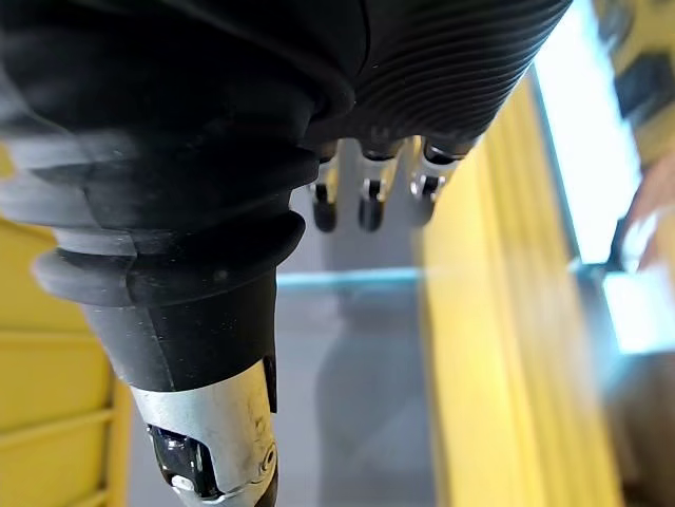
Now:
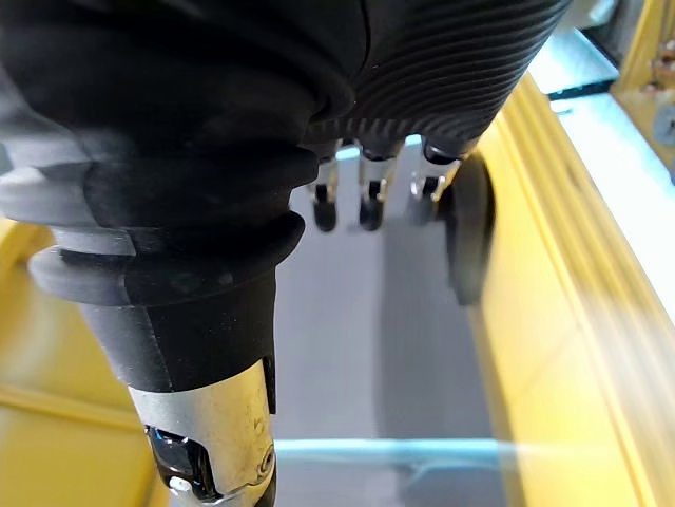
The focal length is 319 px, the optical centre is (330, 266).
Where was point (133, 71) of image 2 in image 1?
on the gripper
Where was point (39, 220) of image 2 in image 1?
on the gripper
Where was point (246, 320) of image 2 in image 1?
on the gripper
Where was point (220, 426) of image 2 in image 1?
moved
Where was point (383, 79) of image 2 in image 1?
on the gripper
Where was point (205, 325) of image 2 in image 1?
on the gripper
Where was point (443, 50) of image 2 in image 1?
on the gripper
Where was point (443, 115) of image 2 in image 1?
on the gripper
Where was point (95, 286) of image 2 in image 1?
on the gripper
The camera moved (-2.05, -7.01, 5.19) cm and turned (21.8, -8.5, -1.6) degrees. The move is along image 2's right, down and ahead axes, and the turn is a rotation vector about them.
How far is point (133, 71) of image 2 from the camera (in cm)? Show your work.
Match in image 1: it moves with the camera, so can't triangulate
Estimated depth ≈ 4.2 cm
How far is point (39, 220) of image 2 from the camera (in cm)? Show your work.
Match in image 1: it moves with the camera, so can't triangulate
Estimated depth ≈ 5.6 cm
